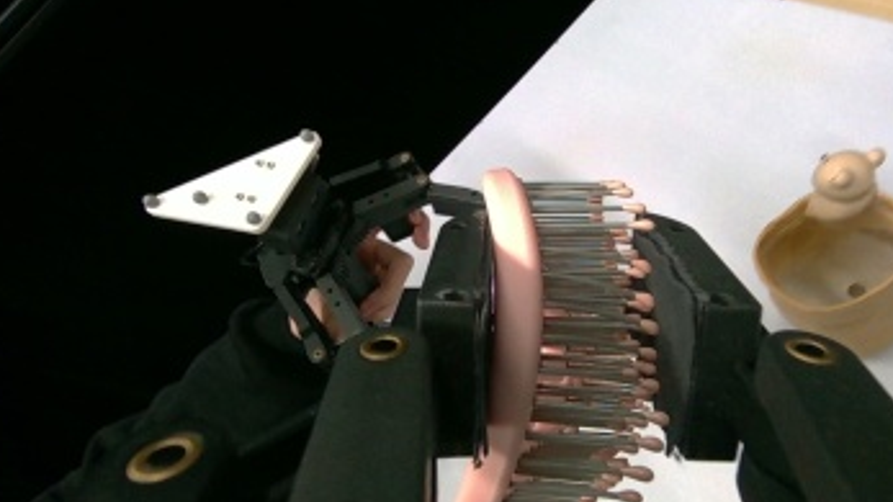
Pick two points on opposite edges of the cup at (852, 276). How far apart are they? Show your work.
Physical size ≈ 9.2 cm
Edge pixels: (811, 193), (887, 345)
Apparent size = √((887 − 811)² + (345 − 193)²) = 170 px
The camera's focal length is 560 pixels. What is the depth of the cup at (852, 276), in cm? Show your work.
Distance from the camera = focal length × physical size ÷ apparent size = 560 × 9.2 ÷ 170 = 30.3 cm
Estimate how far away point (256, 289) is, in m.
1.23
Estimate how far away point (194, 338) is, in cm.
119.1
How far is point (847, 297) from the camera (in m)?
0.33
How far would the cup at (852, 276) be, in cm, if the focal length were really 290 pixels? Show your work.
Distance from the camera = focal length × physical size ÷ apparent size = 290 × 9.2 ÷ 170 = 15.7 cm
